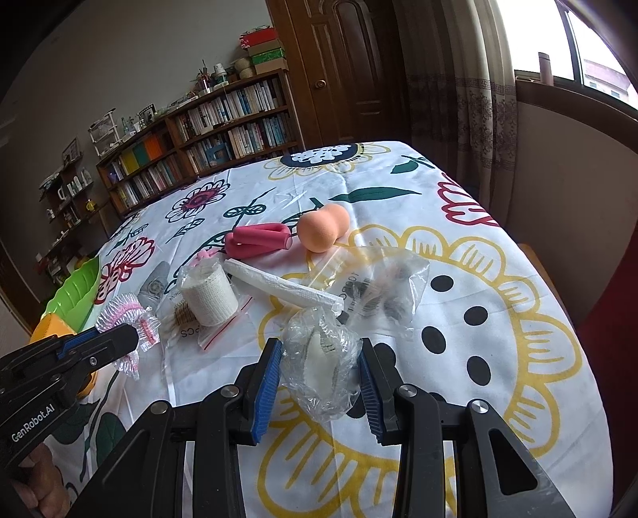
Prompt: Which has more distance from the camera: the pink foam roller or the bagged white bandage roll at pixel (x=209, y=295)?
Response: The pink foam roller.

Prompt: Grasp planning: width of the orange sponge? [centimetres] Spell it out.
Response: Three centimetres.

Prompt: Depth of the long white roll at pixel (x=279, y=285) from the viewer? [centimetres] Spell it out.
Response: Nineteen centimetres.

